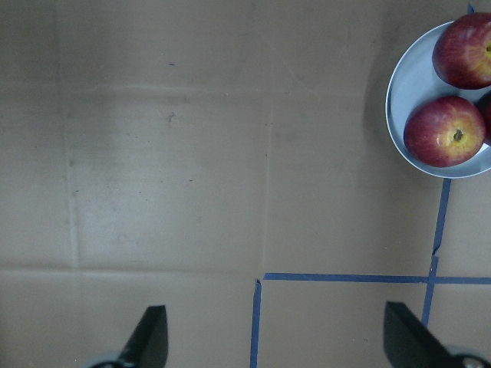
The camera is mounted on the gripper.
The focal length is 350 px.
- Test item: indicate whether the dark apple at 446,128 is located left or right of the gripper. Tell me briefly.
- Easy: right.
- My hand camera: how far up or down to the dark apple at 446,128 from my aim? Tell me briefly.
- Around 9.7 cm up, I think.
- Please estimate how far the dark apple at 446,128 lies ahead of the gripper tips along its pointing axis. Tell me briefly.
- Roughly 22.3 cm ahead of the tips.
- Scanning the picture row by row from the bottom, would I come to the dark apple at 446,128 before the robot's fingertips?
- No.
